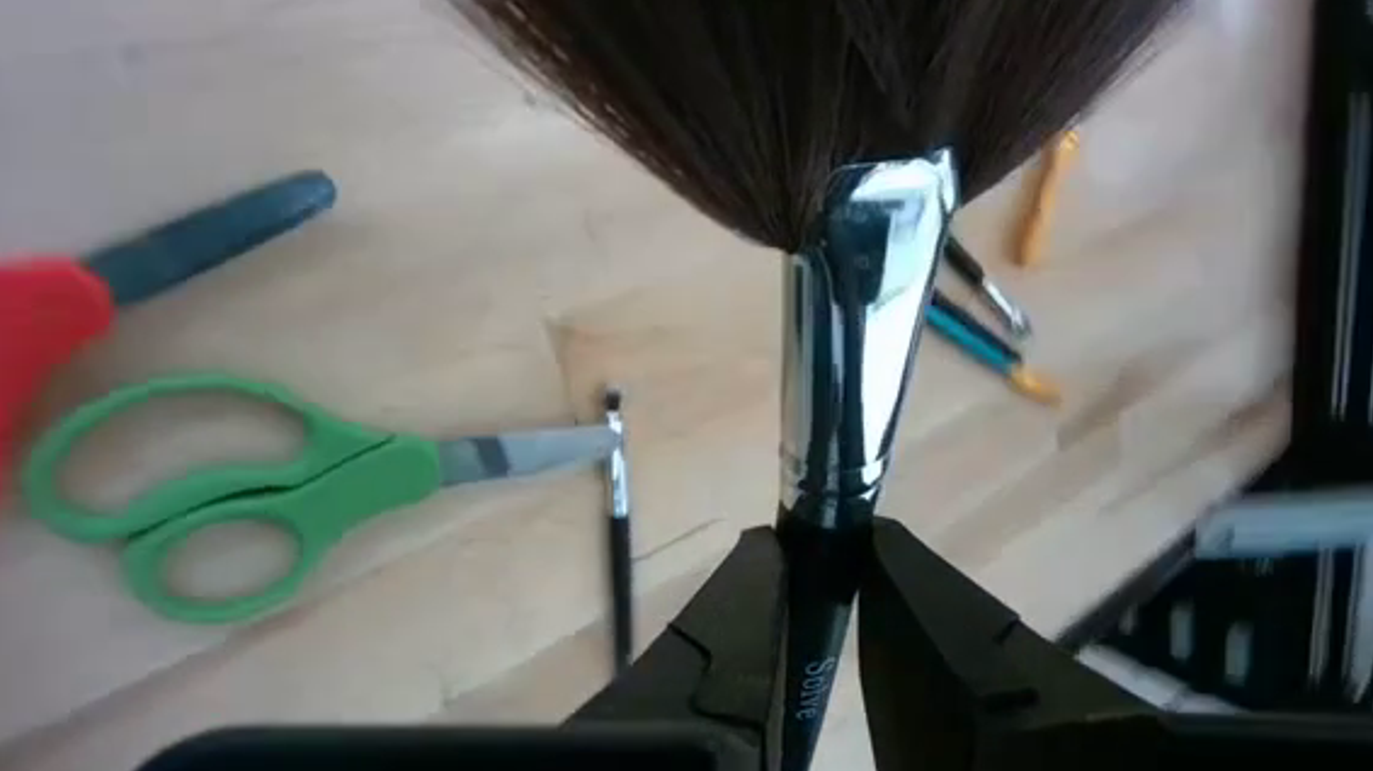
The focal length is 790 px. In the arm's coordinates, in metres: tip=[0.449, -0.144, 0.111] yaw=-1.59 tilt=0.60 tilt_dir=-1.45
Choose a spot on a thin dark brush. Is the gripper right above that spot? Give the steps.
Thin dark brush: at (619, 546)
Going straight down, the gripper lands at: (519, 391)
Offset right in the picture ≈ 0.026 m
Offset up in the picture ≈ -0.051 m
Picture right, in the arm's axes = (cos(yaw), sin(yaw)) = (cos(-1.59), sin(-1.59)) = (-0.019, -1.000)
Picture up, in the arm's axes = (-sin(yaw), cos(yaw)) = (1.000, -0.019)
Move = offset right × picture right + offset up × picture up = 0.026 × (-0.019, -1.000) + (-0.051) × (1.000, -0.019) = (-0.051, -0.025) m
Target = tip + move = (0.449, -0.144) + (-0.051, -0.025) = (0.398, -0.169) m
Distance to move = √((-0.051)² + (-0.025)²) = 0.057 m
Lined up (within 0.02 m)? 0.057 ≥ 0.02, so no
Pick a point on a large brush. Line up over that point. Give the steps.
Large brush: at (864, 316)
Going straight down, the gripper lands at: (519, 391)
Offset right in the picture ≈ -0.008 m (measured parallel to the ground, though from here the point appears right of the landing spot)
Offset up in the picture ≈ 0.036 m
Picture right, in the arm's axes = (cos(yaw), sin(yaw)) = (cos(-1.59), sin(-1.59)) = (-0.019, -1.000)
Picture up, in the arm's axes = (-sin(yaw), cos(yaw)) = (1.000, -0.019)
Move = offset right × picture right + offset up × picture up = -0.008 × (-0.019, -1.000) + 0.036 × (1.000, -0.019) = (0.036, 0.007) m
Target = tip + move = (0.449, -0.144) + (0.036, 0.007) = (0.485, -0.137) m
Distance to move = √(0.036² + 0.007²) = 0.037 m
Lined up to begin with (within 0.02 m)? 0.037 ≥ 0.02, so no
